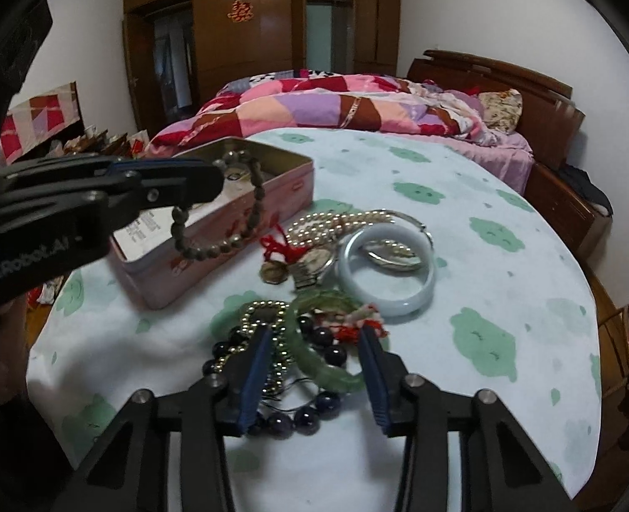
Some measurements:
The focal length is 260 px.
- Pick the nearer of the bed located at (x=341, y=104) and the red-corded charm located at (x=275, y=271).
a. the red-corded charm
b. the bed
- a
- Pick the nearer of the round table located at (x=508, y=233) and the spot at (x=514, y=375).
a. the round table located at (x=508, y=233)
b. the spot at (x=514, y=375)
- b
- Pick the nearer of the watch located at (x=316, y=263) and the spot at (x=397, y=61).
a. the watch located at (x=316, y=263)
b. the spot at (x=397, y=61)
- a
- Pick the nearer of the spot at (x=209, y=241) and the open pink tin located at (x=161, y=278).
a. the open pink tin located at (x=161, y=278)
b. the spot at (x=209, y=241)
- a
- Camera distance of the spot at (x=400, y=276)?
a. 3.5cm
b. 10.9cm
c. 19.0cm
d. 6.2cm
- c
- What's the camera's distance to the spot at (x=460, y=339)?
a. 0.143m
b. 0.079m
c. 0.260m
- a
